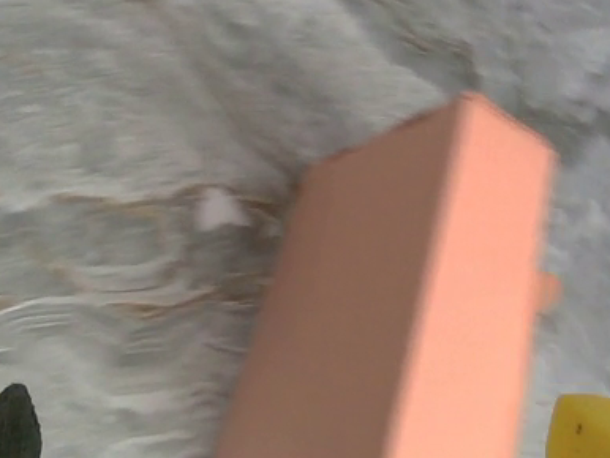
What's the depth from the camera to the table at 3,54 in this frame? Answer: 0.209 meters.
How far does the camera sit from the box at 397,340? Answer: 0.179 meters.
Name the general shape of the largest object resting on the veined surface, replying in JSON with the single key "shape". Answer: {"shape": "rectangular box"}
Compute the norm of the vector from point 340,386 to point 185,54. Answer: 0.148 meters.
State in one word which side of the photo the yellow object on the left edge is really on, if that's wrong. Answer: Right
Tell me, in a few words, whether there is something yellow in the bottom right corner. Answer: Yes, there is.
